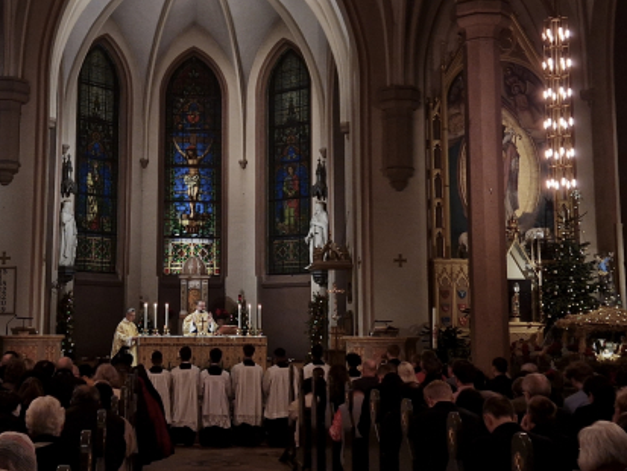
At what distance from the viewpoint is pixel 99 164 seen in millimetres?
28280

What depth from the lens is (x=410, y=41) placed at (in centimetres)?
2081

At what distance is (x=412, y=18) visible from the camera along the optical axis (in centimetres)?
2075

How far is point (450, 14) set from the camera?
21870 mm

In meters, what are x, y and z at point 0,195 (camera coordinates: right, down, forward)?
(-6.05, -0.77, 20.54)

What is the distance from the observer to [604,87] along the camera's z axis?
18.9m

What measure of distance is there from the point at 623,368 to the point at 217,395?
537cm

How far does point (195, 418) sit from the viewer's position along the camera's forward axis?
14871mm

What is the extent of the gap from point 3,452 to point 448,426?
2.21m

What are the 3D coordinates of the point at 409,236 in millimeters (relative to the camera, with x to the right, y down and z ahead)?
(1825, 7, 21067)

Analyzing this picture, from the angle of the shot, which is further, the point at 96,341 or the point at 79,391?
the point at 96,341

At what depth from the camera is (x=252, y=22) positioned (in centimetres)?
2855

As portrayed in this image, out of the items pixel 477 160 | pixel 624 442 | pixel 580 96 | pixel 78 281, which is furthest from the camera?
pixel 78 281

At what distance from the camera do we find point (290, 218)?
1142 inches

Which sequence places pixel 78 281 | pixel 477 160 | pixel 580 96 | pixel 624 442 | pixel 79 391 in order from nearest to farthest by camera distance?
pixel 624 442 < pixel 79 391 < pixel 477 160 < pixel 580 96 < pixel 78 281

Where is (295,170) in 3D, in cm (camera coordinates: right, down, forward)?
(-50, -174, 2907)

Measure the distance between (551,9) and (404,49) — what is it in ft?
11.3

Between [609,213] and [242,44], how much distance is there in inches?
523

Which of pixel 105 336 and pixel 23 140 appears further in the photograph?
pixel 105 336

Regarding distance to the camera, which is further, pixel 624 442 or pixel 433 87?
pixel 433 87

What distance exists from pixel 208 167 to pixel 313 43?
4918 mm

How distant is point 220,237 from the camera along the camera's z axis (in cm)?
2923

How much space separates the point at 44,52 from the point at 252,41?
31.2 ft
